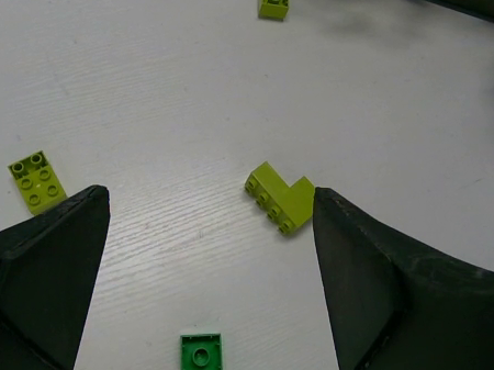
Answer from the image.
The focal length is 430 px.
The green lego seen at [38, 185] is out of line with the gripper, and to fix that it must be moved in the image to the right.
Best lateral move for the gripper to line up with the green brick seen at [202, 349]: left.
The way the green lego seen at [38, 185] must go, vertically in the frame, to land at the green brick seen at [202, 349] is down.
